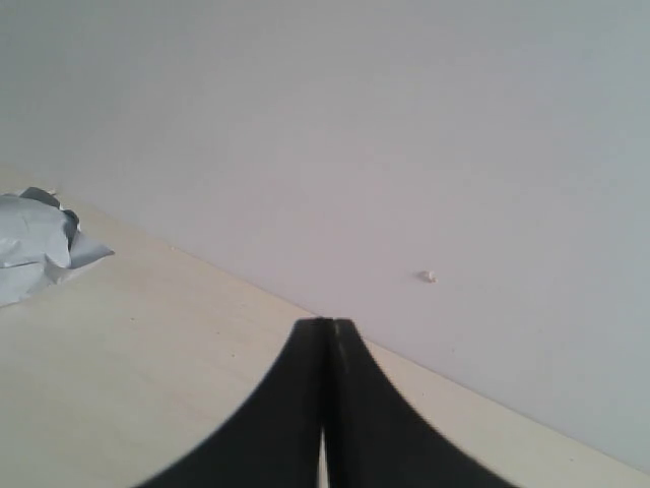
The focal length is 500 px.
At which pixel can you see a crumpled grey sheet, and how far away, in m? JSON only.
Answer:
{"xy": [36, 245], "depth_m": 0.531}

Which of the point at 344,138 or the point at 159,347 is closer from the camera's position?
the point at 159,347

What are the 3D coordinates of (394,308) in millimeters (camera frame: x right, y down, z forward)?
(102, 125, 715)

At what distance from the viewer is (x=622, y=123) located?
588mm

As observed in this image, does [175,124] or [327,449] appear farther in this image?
[175,124]

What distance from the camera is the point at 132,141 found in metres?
0.681

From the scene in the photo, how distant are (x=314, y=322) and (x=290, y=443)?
4.6 centimetres

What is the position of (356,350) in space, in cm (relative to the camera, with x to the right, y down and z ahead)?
(0.7, 2.6, 9.9)

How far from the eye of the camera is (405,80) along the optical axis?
0.604m

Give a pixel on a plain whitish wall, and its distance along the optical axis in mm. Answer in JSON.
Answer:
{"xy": [407, 123], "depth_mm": 622}

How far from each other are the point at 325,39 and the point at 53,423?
0.476 m

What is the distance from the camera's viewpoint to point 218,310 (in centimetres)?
62.6

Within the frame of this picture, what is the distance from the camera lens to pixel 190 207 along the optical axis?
0.703 m

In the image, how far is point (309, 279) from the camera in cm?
71.6

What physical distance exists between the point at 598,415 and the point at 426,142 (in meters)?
0.474

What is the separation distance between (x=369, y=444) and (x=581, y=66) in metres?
0.617

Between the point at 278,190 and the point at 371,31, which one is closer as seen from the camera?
the point at 371,31

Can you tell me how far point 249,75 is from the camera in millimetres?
627

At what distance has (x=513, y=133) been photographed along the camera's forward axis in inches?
24.00
